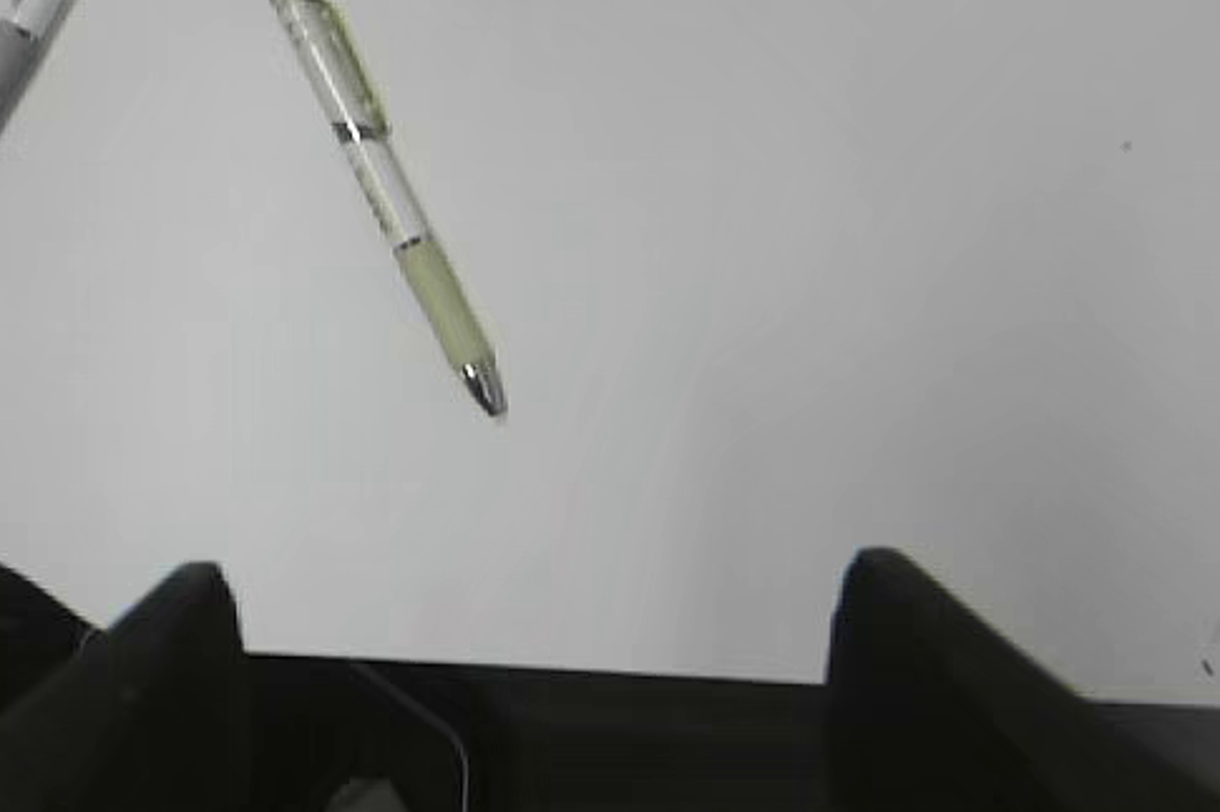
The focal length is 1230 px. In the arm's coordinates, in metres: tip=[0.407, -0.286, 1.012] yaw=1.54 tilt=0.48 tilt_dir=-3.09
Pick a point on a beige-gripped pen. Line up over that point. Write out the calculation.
Beige-gripped pen: at (386, 184)
Where the gripper would land: (563, 528)
Gap right in the picture ~ -0.049 m
Gap up in the picture ~ 0.097 m
Picture right, in the arm's axes = (cos(yaw), sin(yaw)) = (cos(1.54), sin(1.54)) = (0.031, 1.000)
Picture up, in the arm's axes = (-sin(yaw), cos(yaw)) = (-1.000, 0.031)
Move = gap right * picture right + gap up * picture up = -0.049 * (0.031, 1.000) + 0.097 * (-1.000, 0.031) = (-0.099, -0.046) m
New position = tip + move = (0.407, -0.286) + (-0.099, -0.046) = (0.308, -0.332) m
Length of the move = sqrt((-0.099)**2 + (-0.046)**2) = 0.109 m
Lined up before the move (within 0.02 m)? 0.109 >= 0.02, so no
